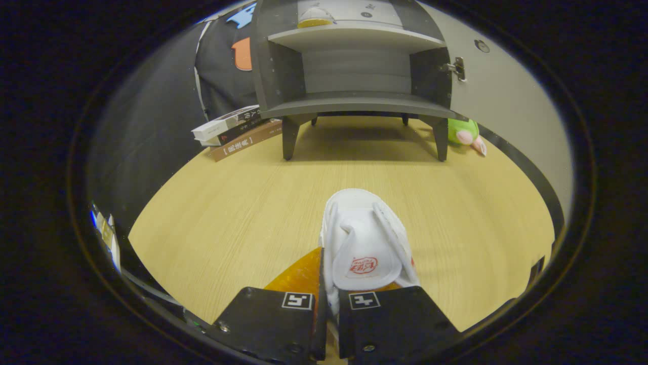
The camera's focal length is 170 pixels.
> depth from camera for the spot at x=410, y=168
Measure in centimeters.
It's about 30 centimeters away.
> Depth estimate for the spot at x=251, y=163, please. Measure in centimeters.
The depth is 37 centimeters.
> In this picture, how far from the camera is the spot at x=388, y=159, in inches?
I'd say 13 inches.
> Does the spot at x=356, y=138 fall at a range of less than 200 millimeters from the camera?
No
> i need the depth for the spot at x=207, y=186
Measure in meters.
The camera is 0.31 meters from the spot at x=207, y=186.
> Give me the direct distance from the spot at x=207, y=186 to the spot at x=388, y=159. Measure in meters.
I'd say 0.41 meters.
